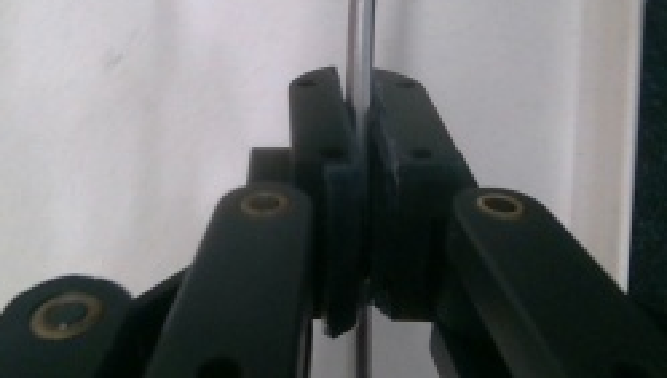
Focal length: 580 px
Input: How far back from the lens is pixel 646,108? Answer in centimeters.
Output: Approx. 18.1 cm.
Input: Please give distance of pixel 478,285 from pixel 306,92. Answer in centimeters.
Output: Approx. 5.4 cm.
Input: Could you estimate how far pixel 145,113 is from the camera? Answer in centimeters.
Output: Approx. 14.4 cm.
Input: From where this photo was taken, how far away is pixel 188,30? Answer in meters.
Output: Approx. 0.146 m.
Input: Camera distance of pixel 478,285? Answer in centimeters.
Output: Approx. 7.4 cm.
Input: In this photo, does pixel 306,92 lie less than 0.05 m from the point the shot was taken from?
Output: No.
